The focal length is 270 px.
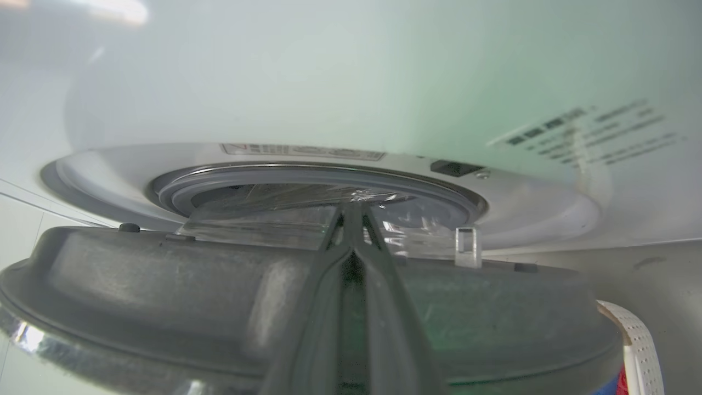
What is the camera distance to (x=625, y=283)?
1.367 feet

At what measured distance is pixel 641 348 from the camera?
30.3cm

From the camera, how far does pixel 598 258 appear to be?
447 millimetres

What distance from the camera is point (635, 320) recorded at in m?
0.341

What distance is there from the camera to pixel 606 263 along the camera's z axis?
1.442ft

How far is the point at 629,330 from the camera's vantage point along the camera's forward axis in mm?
310
